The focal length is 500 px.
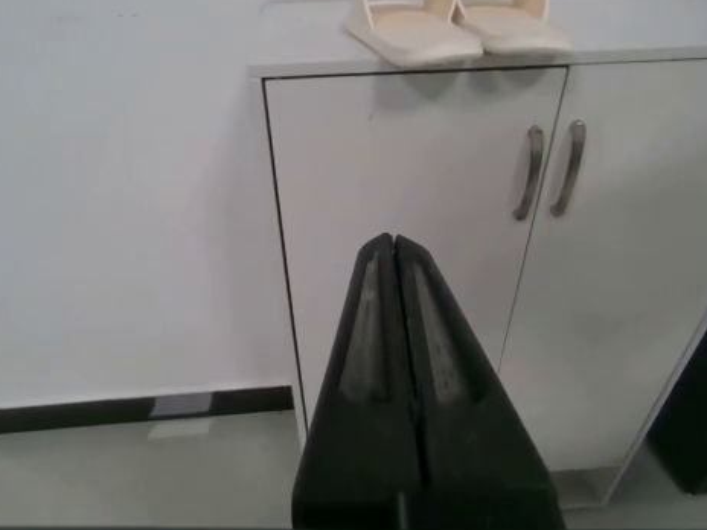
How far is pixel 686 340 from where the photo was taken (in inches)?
18.42

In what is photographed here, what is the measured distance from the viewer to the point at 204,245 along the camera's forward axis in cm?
55.4

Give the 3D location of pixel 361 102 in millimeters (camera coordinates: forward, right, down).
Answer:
(281, 5, -91)

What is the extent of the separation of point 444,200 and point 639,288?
0.673ft

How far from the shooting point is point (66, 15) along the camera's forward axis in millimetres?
404

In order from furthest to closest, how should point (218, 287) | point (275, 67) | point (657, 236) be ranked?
point (218, 287) → point (657, 236) → point (275, 67)

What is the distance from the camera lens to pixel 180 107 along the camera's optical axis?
457 millimetres

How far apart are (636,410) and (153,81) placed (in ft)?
1.937

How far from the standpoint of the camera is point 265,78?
10.48 inches

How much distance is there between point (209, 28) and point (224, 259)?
246mm

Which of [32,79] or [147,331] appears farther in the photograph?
[147,331]

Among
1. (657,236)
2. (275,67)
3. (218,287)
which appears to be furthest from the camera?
(218,287)

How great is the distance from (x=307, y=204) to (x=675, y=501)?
656mm

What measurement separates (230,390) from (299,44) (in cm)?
53.4

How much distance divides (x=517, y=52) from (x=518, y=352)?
11.03 inches

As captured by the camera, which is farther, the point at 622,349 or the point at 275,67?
the point at 622,349

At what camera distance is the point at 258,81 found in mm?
266

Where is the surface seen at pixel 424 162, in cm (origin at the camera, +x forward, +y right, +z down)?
(31.3, 4.4, -6.4)

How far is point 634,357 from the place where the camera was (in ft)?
1.553

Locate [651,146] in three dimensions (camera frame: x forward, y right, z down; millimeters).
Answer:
(328, 197, -78)

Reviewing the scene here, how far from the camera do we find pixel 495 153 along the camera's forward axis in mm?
316

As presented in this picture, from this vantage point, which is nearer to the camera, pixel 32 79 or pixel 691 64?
pixel 691 64

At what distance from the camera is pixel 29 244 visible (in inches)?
21.20
